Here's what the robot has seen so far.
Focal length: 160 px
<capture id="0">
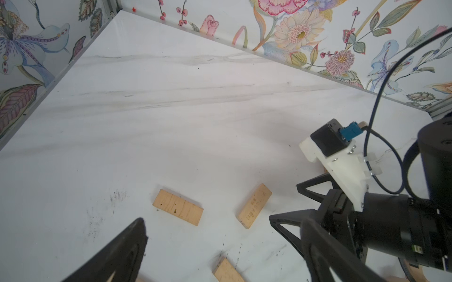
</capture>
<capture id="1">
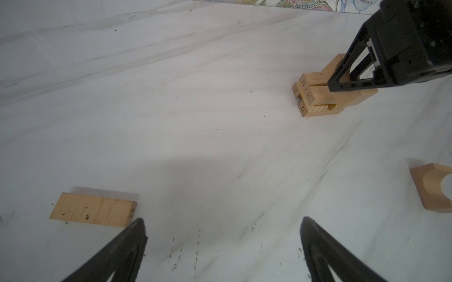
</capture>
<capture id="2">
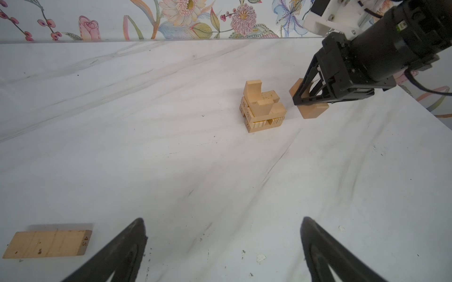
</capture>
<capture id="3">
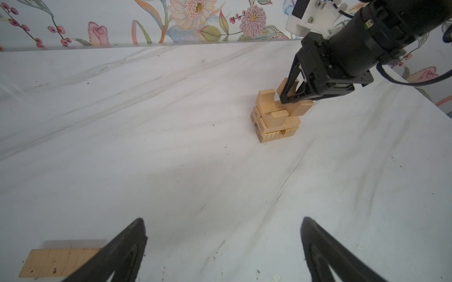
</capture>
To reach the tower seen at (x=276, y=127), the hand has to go right.
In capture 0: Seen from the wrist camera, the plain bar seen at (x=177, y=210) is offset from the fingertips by 0.068 meters to the left.
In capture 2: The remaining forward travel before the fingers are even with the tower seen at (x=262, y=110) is 0.206 meters.
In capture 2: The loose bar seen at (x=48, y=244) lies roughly 0.231 meters from the fingertips.
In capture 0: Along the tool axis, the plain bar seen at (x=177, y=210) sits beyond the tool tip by 0.110 meters.
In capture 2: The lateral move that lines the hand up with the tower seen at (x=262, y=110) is 0.071 meters to the right.
